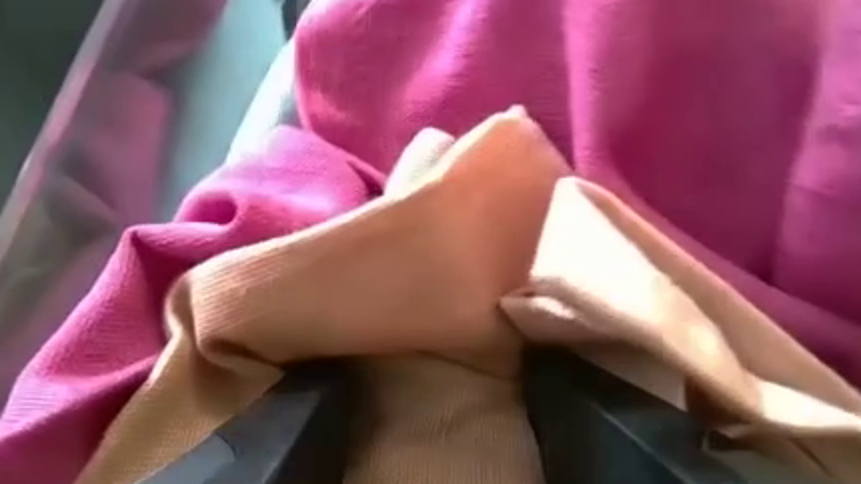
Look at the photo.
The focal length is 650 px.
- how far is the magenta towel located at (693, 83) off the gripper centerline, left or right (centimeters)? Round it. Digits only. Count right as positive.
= 4
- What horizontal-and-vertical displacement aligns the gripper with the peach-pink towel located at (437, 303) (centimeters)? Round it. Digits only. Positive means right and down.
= [0, -2]
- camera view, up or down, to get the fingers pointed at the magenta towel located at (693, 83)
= up
